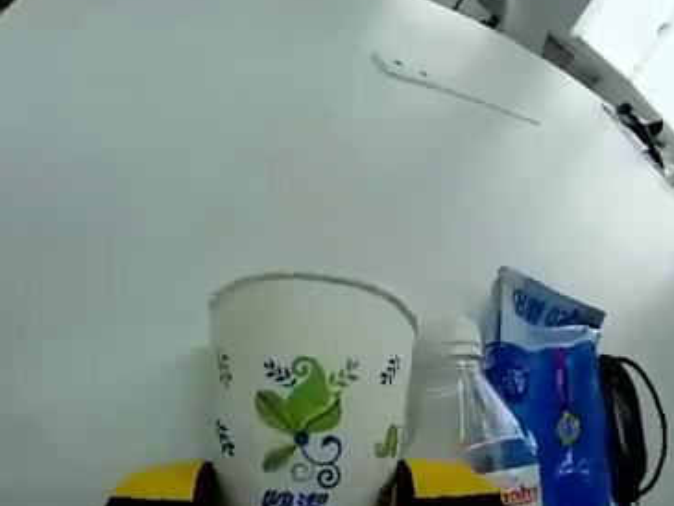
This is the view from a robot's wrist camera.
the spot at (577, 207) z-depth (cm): 39.1
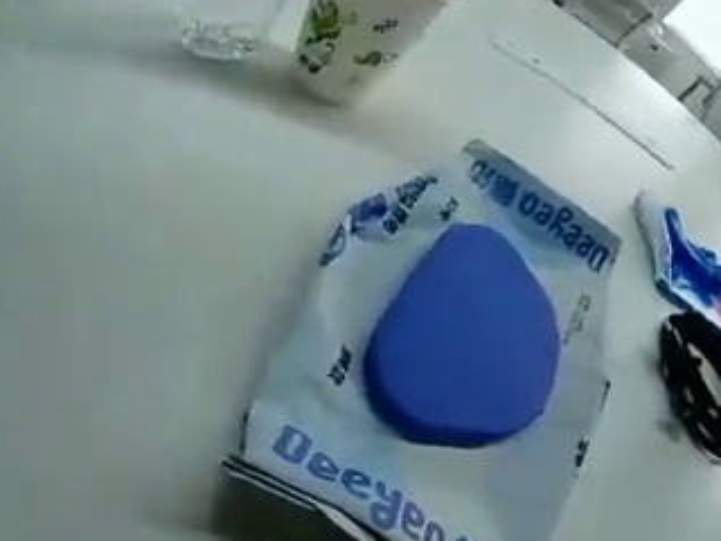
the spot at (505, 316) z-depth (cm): 19.0
